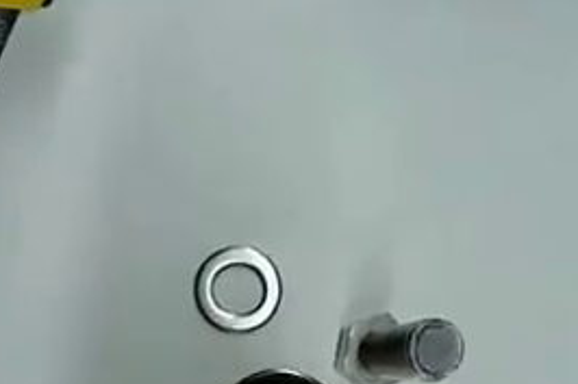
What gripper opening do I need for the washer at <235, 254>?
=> roughly 3.6 centimeters
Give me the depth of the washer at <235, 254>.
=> roughly 19.2 centimeters
